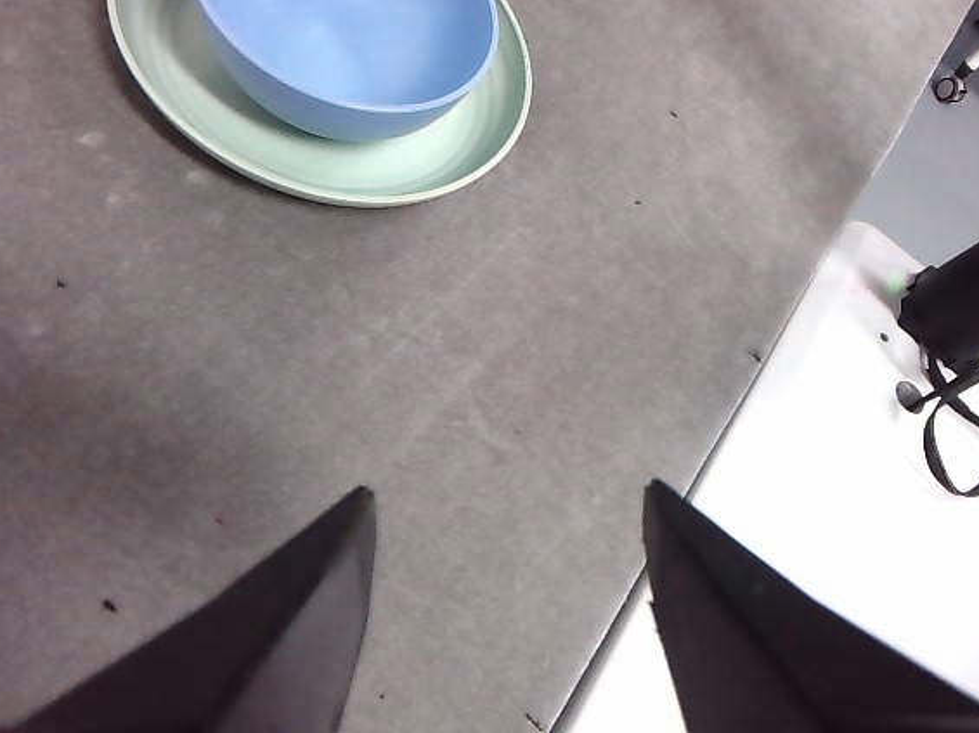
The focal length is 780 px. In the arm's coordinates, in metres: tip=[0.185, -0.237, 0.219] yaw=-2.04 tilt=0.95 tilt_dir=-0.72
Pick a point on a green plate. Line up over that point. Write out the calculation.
Green plate: at (432, 162)
Spot straight below the gripper: (336, 673)
Gap right in the image ≈ 0.020 m
Gap up in the image ≈ 0.233 m
Image right, in the arm's axes = (cos(yaw), sin(yaw)) = (cos(-2.04), sin(-2.04)) = (-0.452, -0.892)
Image up, in the arm's axes = (-sin(yaw), cos(yaw)) = (0.892, -0.452)
Move = gap right × image right + gap up × image up = 0.020 × (-0.452, -0.892) + 0.233 × (0.892, -0.452) = (0.199, -0.123) m
Target = tip + move = (0.185, -0.237) + (0.199, -0.123) = (0.384, -0.360) m
Length of the move = √(0.199² + (-0.123)²) = 0.234 m
Lined up before the move (within 0.02 m)? 0.234 ≥ 0.02, so no
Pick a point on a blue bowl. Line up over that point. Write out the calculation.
Blue bowl: at (350, 12)
Spot straight below the gripper: (336, 673)
Gap right in the image ≈ -0.030 m
Gap up in the image ≈ 0.314 m
Image right, in the arm's axes = (cos(yaw), sin(yaw)) = (cos(-2.04), sin(-2.04)) = (-0.452, -0.892)
Image up, in the arm's axes = (-sin(yaw), cos(yaw)) = (0.892, -0.452)
Move = gap right × image right + gap up × image up = -0.030 × (-0.452, -0.892) + 0.314 × (0.892, -0.452) = (0.294, -0.115) m
Target = tip + move = (0.185, -0.237) + (0.294, -0.115) = (0.479, -0.352) m
Length of the move = √(0.294² + (-0.115)²) = 0.316 m
Lined up before the move (within 0.02 m)? 0.316 ≥ 0.02, so no
